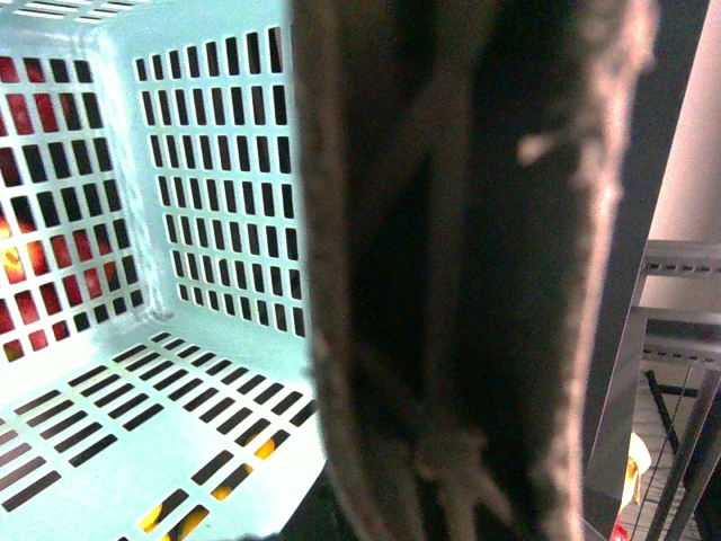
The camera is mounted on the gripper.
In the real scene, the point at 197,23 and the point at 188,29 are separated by 0.8 centimetres, point to point.
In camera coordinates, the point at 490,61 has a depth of 7.1 centimetres.
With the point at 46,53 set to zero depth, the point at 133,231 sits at 5.9 centimetres.
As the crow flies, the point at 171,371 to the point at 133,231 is 10.0 centimetres.
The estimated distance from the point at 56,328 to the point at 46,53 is 16.3 centimetres.
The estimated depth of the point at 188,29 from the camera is 25.3 centimetres.
